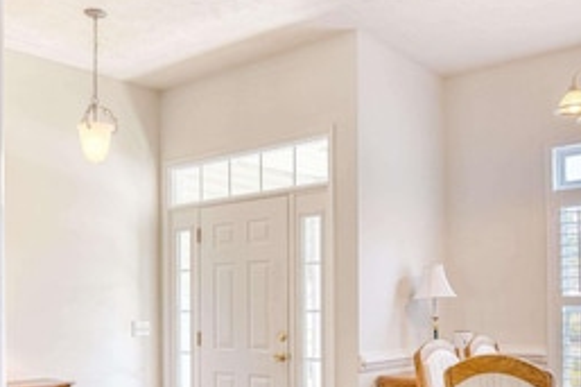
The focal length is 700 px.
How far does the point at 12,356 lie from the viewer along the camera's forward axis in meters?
4.75

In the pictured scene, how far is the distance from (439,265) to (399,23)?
1621 millimetres

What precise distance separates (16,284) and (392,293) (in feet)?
8.40

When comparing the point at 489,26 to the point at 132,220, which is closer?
the point at 489,26

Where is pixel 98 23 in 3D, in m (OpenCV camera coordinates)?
(-1.18, -1.02, 4.66)

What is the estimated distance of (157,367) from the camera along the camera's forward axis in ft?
18.2

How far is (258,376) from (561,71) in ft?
9.90

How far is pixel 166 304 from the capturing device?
5.62m

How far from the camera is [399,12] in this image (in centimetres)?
446

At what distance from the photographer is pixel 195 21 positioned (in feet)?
15.2

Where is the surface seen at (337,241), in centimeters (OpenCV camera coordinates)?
(31, 32, 457)

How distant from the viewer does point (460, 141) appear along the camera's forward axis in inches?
212

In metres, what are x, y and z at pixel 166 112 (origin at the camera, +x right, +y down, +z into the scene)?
(-0.99, -0.62, 5.91)

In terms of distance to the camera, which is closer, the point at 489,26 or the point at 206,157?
the point at 489,26

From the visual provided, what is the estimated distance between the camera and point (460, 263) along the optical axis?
5.21 metres

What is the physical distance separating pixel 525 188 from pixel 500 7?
1.30 m

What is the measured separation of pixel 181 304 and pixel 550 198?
289 centimetres

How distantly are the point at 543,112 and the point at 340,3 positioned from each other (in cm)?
172

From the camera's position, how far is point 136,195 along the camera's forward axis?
566 cm

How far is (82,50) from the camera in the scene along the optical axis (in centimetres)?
512
